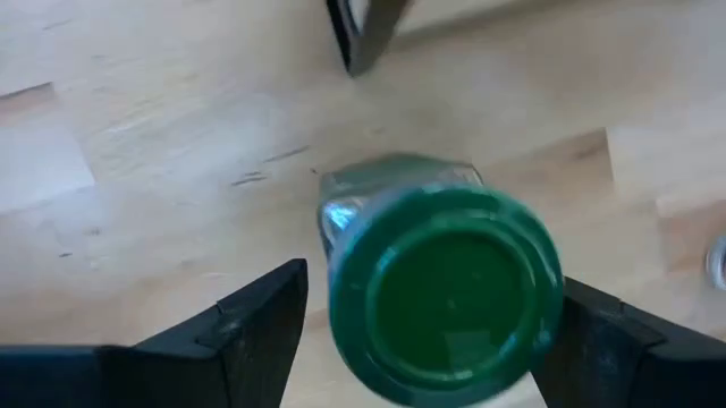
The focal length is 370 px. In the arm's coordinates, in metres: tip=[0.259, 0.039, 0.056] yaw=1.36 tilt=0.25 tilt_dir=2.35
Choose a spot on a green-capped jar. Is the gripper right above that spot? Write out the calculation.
Green-capped jar: at (442, 295)
Spot straight below the gripper: (399, 271)
Offset right in the image ~ -0.002 m
Offset up in the image ~ 0.009 m (as if seen from straight overhead; perspective puts the point's pixel below the landing spot)
Image right, in the arm's axes = (cos(yaw), sin(yaw)) = (cos(1.36), sin(1.36)) = (0.209, 0.978)
Image up, in the arm's axes = (-sin(yaw), cos(yaw)) = (-0.978, 0.209)
Move = offset right * image right + offset up * image up = -0.002 * (0.209, 0.978) + 0.009 * (-0.978, 0.209) = (-0.009, 0.000) m
New position = tip + move = (0.259, 0.039) + (-0.009, 0.000) = (0.250, 0.039) m
Distance to move = sqrt((-0.009)**2 + 0.000**2) = 0.009 m
Lined up (within 0.02 m)? 0.009 < 0.02, so yes
